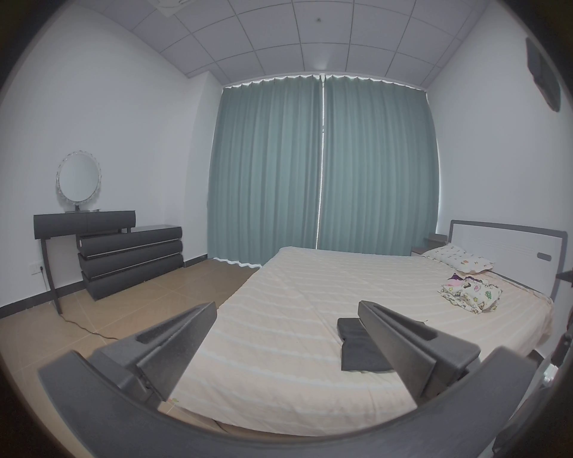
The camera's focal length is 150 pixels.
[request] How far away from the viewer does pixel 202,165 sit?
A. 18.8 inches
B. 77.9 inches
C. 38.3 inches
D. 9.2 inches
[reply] B
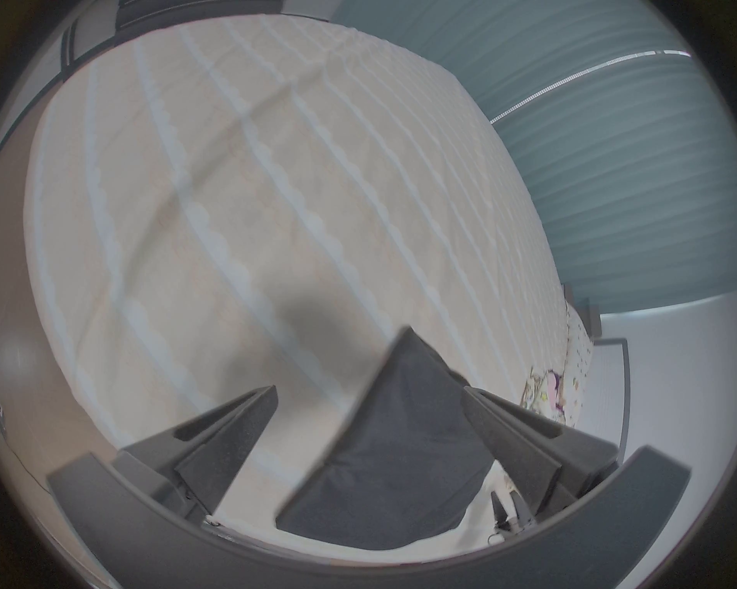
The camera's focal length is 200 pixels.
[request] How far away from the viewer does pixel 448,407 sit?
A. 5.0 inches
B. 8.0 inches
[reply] B
